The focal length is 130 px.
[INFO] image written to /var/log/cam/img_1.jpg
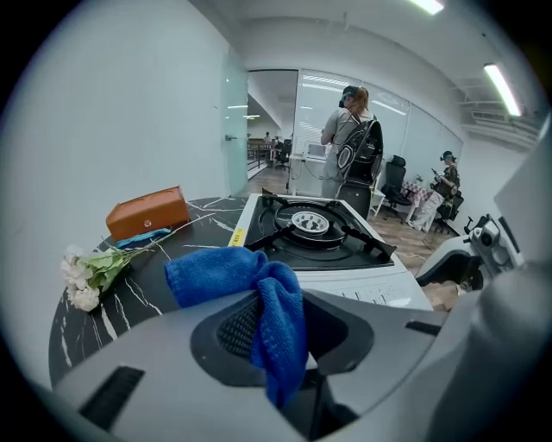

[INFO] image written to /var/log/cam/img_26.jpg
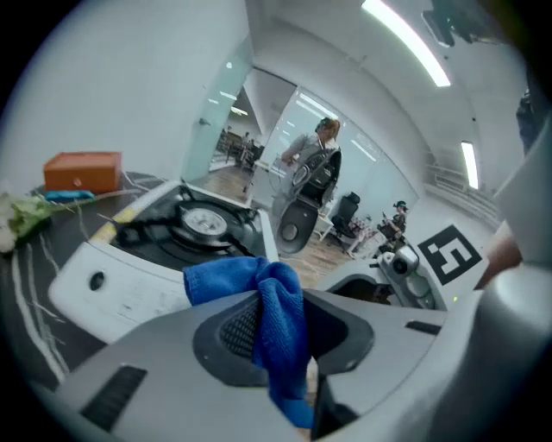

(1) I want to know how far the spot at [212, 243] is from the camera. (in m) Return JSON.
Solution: {"value_m": 0.171}
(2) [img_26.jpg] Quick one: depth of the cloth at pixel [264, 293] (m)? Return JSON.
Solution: {"value_m": 0.092}
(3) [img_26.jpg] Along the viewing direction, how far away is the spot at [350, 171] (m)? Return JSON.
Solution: {"value_m": 2.461}
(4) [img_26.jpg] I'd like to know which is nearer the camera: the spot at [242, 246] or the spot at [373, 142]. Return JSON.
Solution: {"value": "spot at [242, 246]"}
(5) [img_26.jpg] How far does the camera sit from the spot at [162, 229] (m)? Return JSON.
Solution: {"value_m": 0.146}
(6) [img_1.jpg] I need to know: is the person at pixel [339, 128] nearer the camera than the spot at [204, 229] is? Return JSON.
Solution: {"value": false}
